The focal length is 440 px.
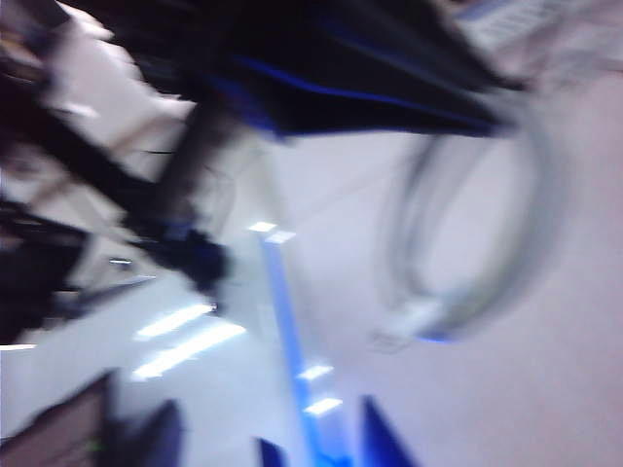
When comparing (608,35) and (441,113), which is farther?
(608,35)

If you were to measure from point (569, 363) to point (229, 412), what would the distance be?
312 millimetres

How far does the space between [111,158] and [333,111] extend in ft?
1.23

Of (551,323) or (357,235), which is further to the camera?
(357,235)

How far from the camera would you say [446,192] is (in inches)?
19.03

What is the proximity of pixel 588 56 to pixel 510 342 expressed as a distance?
352 millimetres

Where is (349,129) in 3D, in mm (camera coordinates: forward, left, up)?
(165, -12, 38)

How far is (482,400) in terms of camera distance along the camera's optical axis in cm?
34.5

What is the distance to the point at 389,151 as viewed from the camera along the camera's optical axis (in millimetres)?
565

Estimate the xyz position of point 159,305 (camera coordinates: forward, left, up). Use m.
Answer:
(0.604, 0.215, -0.099)

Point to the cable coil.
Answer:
[472, 244]

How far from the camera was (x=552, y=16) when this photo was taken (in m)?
0.54

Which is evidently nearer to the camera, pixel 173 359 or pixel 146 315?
pixel 173 359

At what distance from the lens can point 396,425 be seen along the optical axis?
36.3cm

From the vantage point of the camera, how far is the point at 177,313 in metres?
0.57

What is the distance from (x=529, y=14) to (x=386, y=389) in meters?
0.49

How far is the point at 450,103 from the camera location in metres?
0.14

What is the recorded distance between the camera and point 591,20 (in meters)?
0.53
